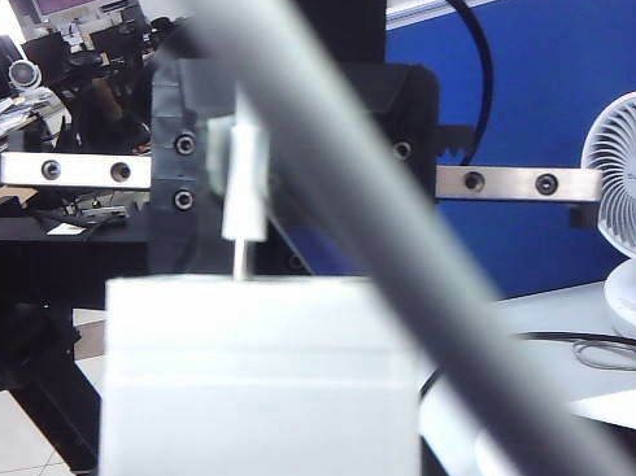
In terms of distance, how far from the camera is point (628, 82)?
743 mm

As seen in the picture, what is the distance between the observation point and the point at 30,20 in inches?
232.85

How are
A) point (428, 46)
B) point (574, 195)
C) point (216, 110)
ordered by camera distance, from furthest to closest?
point (428, 46), point (574, 195), point (216, 110)

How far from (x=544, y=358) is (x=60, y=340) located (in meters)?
0.592

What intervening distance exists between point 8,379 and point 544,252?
2.310 feet

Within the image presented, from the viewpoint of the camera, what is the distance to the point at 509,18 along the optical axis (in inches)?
28.54

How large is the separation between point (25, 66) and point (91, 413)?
14.905ft

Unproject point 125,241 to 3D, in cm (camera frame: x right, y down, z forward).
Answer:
(-11.3, 0.2, 34.8)

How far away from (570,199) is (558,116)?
2.145 ft

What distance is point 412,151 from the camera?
0.517 feet

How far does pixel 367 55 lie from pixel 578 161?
2.278ft

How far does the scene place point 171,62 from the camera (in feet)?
0.509

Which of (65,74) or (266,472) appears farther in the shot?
(65,74)

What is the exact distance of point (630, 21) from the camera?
717mm

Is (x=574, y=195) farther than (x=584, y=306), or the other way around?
(x=584, y=306)

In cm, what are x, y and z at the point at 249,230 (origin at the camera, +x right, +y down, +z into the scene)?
(-1.0, -0.1, 8.5)

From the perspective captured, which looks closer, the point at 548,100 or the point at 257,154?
the point at 257,154

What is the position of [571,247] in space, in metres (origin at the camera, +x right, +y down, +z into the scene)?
(0.367, 0.013, 0.853)

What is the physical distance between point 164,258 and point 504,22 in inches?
27.08

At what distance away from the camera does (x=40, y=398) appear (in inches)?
17.47

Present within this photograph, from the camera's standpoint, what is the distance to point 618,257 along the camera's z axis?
2.812 ft

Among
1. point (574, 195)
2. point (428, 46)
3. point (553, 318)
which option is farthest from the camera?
point (553, 318)

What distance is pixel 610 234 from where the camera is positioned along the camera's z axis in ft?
2.335
